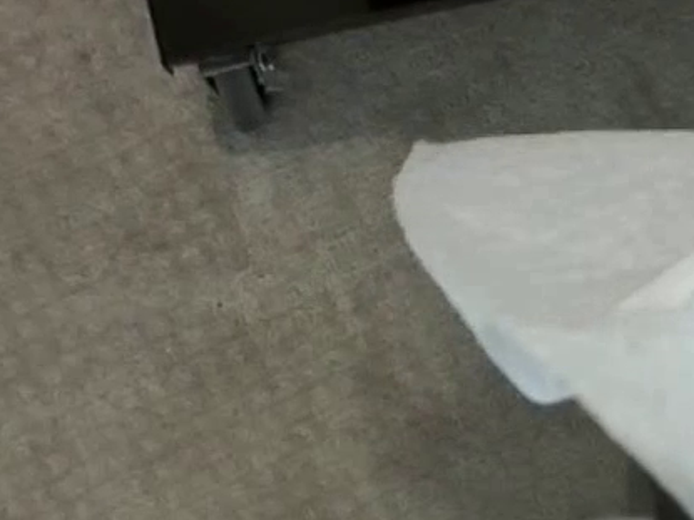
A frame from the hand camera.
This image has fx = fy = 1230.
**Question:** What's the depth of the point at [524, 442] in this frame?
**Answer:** 0.891 metres

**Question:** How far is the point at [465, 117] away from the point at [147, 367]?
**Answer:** 0.293 metres

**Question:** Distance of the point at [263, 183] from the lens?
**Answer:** 0.902 metres

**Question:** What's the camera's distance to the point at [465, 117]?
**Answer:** 0.902 metres

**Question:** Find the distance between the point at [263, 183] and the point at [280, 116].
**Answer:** 0.049 metres

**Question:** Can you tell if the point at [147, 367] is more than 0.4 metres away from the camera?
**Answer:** yes

